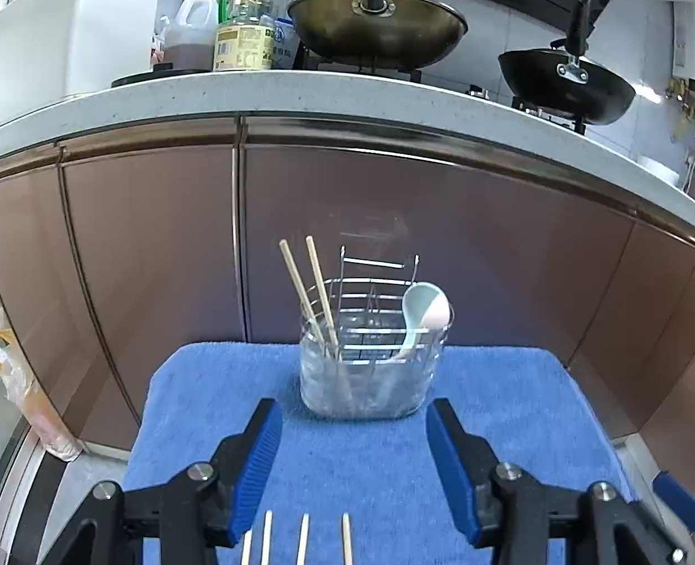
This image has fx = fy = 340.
Query: What's the depth of the blue towel at 360,469 in this frame in centimeters?
Result: 30.2
Query: What's the depth of the pale counter at 248,90 in this frame in centimeters?
Result: 29.5
Query: What's the depth of the white spoon at 425,310 in this frame in centimeters?
Result: 33.0
Query: What's the depth of the spot at pixel 405,400 in this frame in centimeters?
Result: 34.6
Query: What's the depth of the spot at pixel 402,48 in this frame in centimeters?
Result: 47.8
Query: What's the depth of the spot at pixel 376,34 in this frame in centimeters?
Result: 44.3
Query: Could you estimate how far the spot at pixel 626,267 is from the camera in centimeters?
Result: 43.1
Query: Tell me the distance between the camera and the spot at pixel 363,405. (Unit: centimeters)
Result: 34.2
